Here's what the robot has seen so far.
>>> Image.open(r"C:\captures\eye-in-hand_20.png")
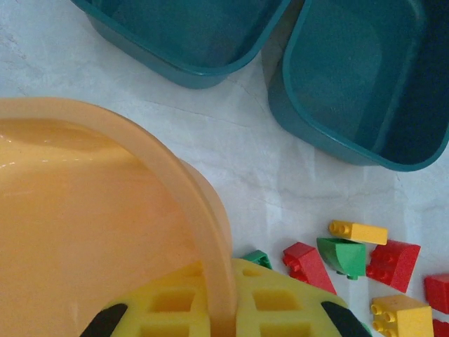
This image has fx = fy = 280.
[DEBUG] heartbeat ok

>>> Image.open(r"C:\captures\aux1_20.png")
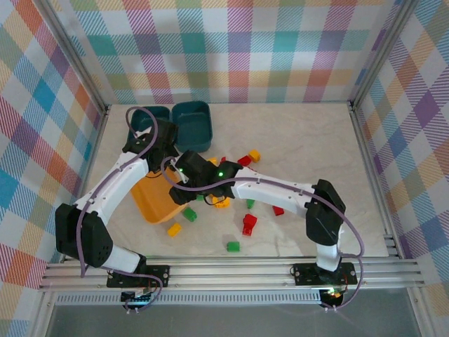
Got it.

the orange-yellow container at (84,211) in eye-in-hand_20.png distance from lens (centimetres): 11.6
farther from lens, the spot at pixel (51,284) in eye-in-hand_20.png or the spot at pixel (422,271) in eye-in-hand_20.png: spot at pixel (422,271) in eye-in-hand_20.png
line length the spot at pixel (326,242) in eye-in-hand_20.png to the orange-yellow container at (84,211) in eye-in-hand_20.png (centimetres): 21.8
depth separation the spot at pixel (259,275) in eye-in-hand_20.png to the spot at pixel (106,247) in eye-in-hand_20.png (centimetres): 4.2
